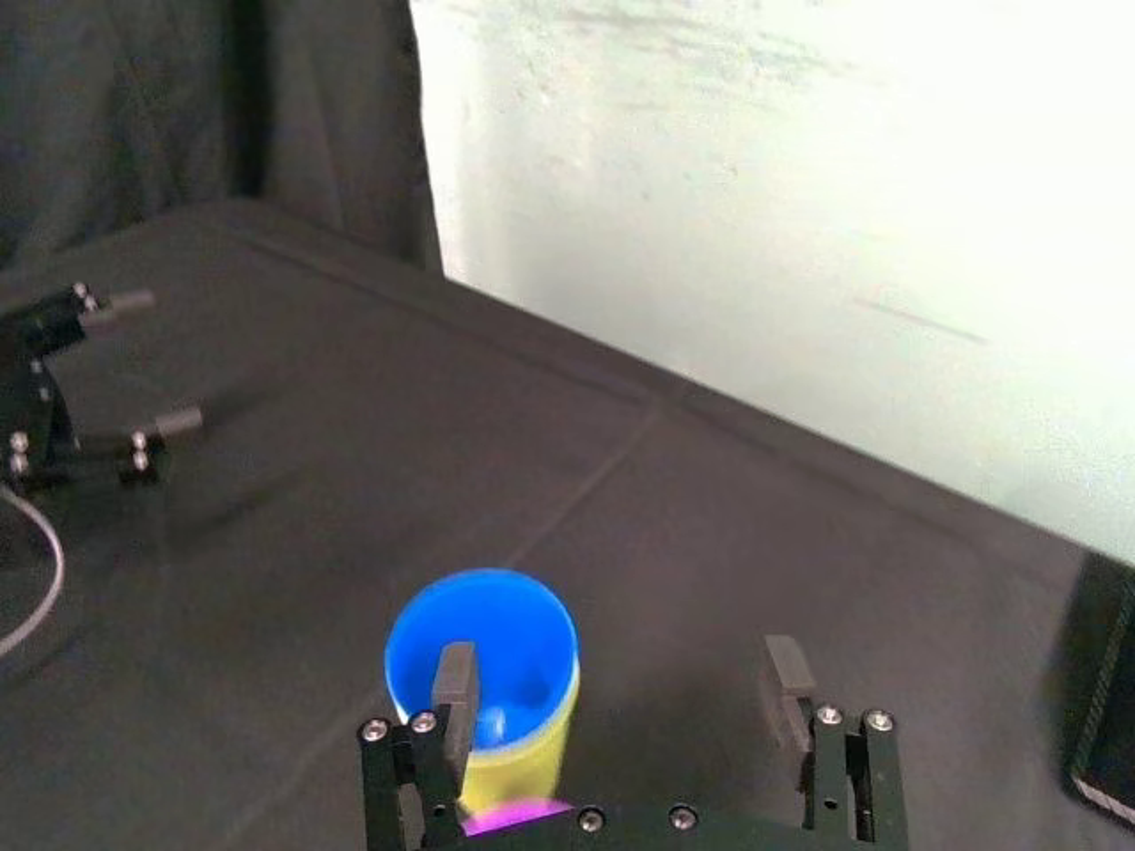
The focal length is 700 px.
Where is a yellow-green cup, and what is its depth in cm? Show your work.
Pixel: (518, 624)
Endpoints: (461, 573), (514, 800)
Span in the image = √((514 − 461)² + (800 − 573)²) = 233 px
Physical span ≈ 8.3 cm
Depth = focal length × physical span ÷ span in the image = 700 × 8.3 ÷ 233 = 24.9 cm
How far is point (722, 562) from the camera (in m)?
0.375
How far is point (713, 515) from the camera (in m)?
0.402
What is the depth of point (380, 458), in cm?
44.3
